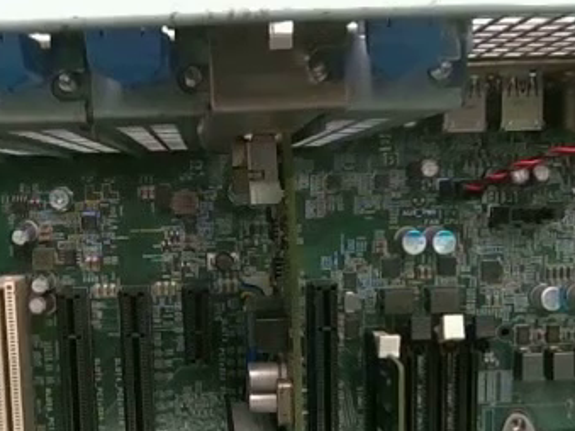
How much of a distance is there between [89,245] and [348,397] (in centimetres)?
10.1

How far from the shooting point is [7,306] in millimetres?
199

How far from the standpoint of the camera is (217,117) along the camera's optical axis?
0.385 ft

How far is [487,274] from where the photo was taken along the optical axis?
230 mm

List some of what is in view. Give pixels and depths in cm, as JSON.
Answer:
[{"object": "board", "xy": [155, 245], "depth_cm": 21.7}]

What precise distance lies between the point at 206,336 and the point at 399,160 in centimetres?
8.6

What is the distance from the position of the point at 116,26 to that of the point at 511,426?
0.211 meters

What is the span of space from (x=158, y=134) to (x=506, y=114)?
11.8 centimetres

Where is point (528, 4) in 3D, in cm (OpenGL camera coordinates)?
(2.5, 2.2, -7.3)

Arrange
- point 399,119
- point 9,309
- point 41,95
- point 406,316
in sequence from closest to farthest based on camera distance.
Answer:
point 41,95 < point 399,119 < point 9,309 < point 406,316

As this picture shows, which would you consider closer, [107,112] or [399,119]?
[107,112]

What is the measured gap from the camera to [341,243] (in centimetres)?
22.4

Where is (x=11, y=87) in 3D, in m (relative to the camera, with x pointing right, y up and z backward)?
(-0.043, 0.020, -0.102)

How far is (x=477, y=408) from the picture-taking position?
231mm

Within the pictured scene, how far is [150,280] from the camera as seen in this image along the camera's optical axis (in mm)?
217

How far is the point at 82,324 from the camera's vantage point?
211mm

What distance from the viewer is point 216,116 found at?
4.52 inches

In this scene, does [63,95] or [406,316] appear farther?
[406,316]
